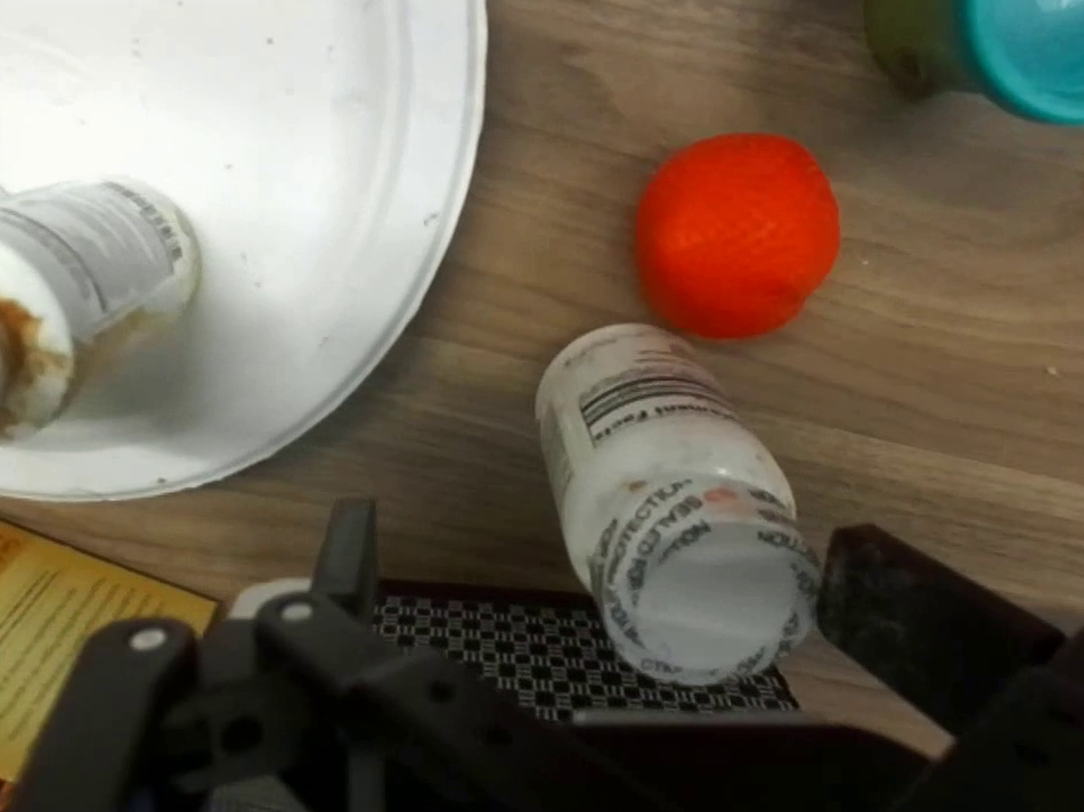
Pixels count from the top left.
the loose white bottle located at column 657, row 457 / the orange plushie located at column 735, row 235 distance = 2 in
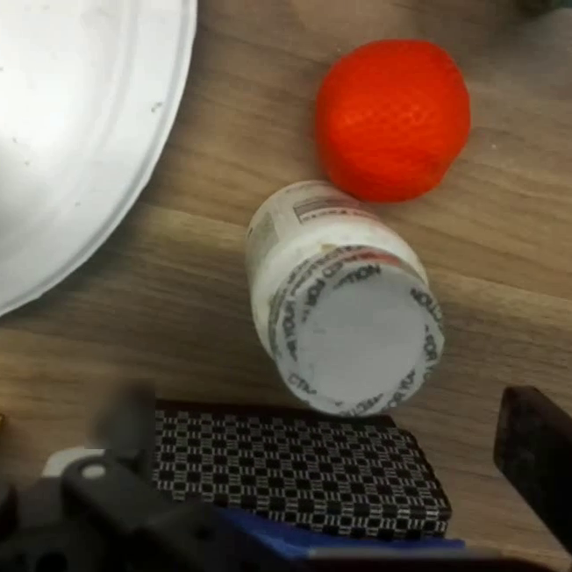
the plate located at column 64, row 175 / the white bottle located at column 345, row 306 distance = 4 in
